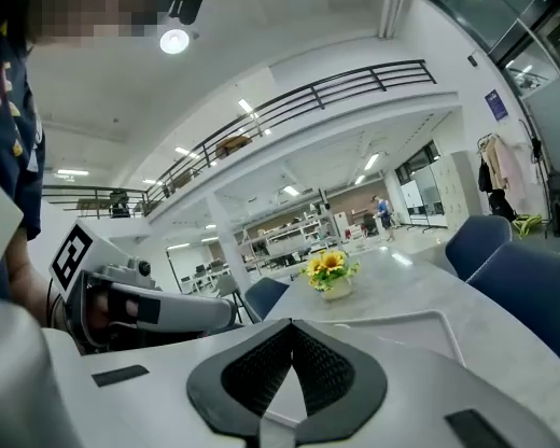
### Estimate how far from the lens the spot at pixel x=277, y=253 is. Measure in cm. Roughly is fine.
303 centimeters.

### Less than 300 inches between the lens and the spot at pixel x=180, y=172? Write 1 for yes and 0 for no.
1

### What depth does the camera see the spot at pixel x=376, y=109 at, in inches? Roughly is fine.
89 inches.

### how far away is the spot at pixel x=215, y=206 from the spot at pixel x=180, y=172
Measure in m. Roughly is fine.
1.86 meters.

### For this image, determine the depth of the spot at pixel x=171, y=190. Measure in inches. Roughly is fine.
158 inches.

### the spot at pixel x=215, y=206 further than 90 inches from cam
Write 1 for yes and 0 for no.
1

